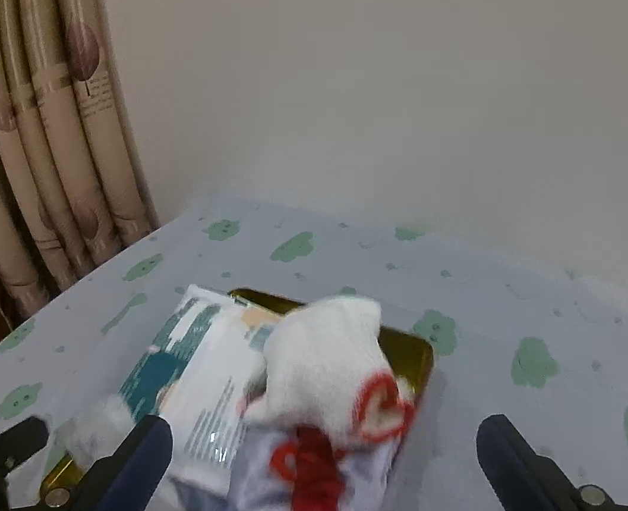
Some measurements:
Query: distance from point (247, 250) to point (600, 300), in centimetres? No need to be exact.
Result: Approximately 43 cm
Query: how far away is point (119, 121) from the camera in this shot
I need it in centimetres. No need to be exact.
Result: Approximately 69 cm
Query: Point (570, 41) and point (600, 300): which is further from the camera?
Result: Point (600, 300)
